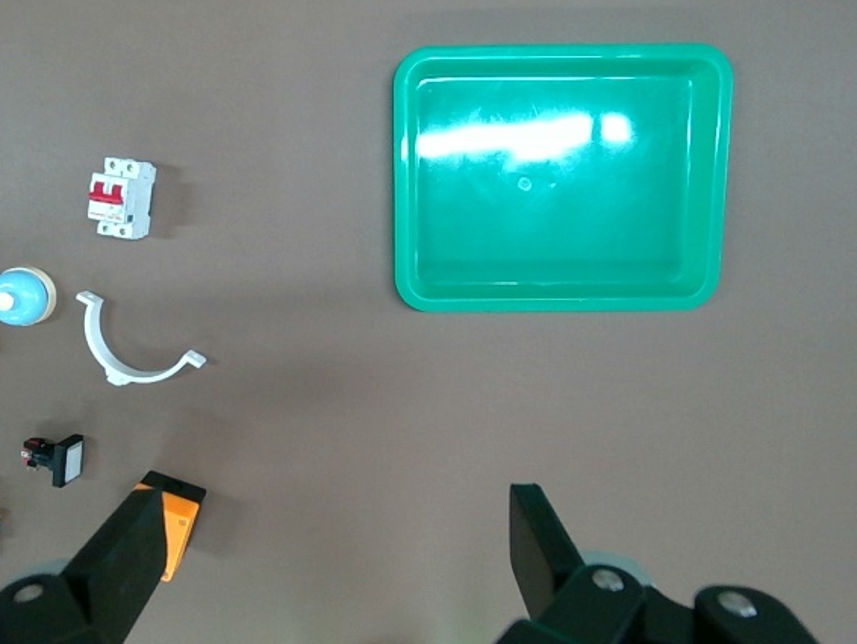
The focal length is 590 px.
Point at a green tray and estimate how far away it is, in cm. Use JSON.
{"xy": [562, 167], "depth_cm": 61.0}
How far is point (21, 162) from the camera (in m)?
0.626
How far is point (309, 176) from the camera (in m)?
0.619
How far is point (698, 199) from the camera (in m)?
0.598
